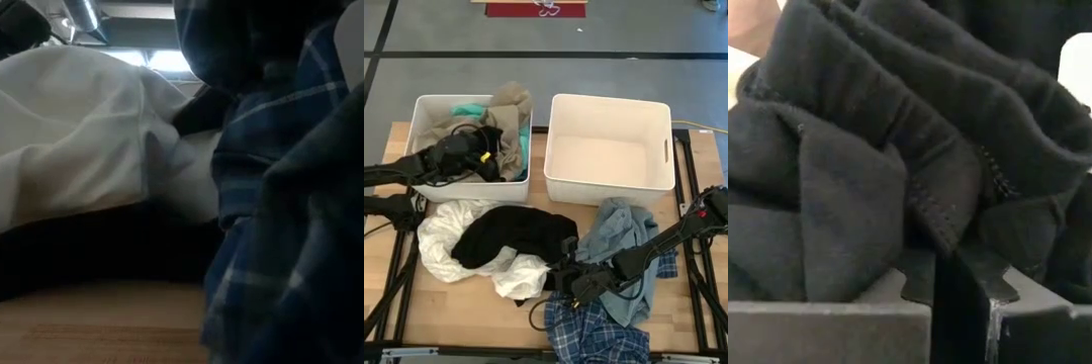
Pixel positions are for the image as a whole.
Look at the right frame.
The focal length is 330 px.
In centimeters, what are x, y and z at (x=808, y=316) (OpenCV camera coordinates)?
(-1.1, 1.4, 3.4)

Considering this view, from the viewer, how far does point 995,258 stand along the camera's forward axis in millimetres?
80

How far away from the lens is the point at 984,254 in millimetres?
83

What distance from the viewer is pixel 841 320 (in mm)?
34

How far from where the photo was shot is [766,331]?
3.4cm

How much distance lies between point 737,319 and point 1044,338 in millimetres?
35

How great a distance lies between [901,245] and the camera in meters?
0.080

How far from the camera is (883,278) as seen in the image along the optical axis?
69 mm

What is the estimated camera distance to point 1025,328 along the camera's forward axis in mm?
44

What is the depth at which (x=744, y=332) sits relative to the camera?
1.36 inches

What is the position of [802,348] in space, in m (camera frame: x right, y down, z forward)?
(-0.012, 0.018, 0.035)

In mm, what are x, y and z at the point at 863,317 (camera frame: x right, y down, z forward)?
(-5, 15, 35)

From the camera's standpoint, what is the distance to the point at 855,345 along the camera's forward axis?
3.5 centimetres
